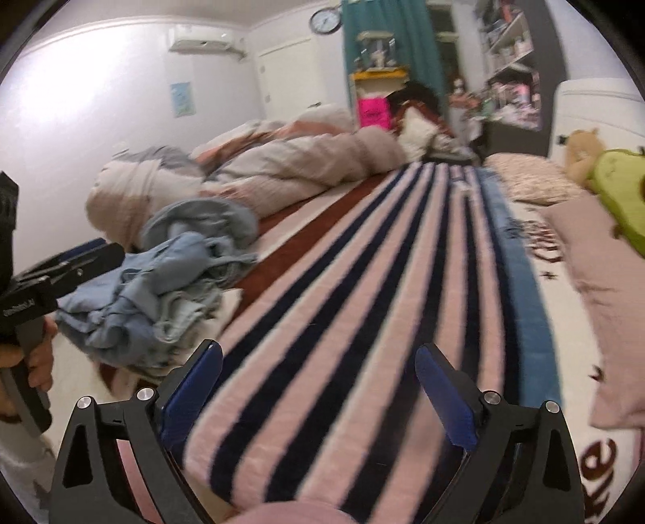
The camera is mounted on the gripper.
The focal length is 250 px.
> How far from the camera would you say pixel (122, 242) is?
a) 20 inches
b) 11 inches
a
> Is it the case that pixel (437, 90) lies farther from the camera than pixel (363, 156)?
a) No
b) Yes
b
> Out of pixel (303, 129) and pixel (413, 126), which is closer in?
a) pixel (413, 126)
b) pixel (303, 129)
b
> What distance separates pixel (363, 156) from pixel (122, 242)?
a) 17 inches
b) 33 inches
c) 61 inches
b
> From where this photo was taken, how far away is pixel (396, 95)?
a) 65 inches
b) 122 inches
a
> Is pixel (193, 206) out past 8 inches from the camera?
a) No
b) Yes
b
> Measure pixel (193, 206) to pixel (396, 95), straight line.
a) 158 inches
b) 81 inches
b
